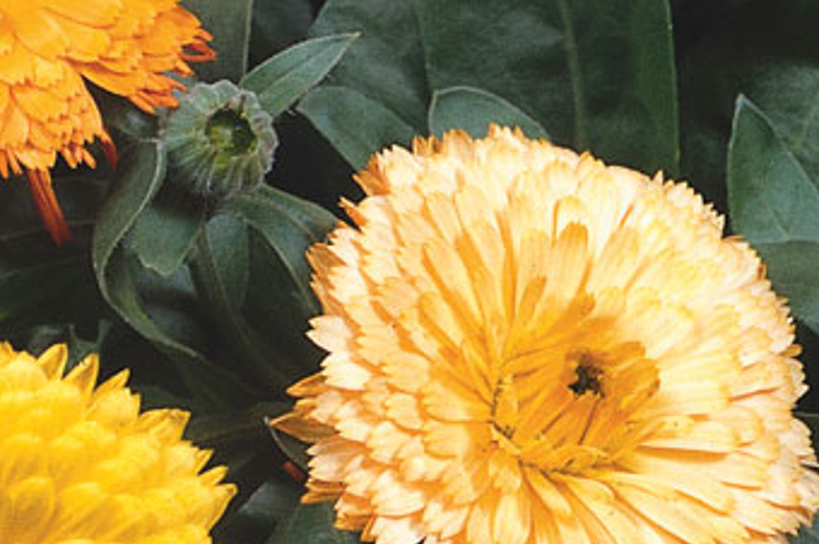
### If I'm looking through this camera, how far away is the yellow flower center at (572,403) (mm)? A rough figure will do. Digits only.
295

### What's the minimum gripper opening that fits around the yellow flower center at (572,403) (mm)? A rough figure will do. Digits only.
18

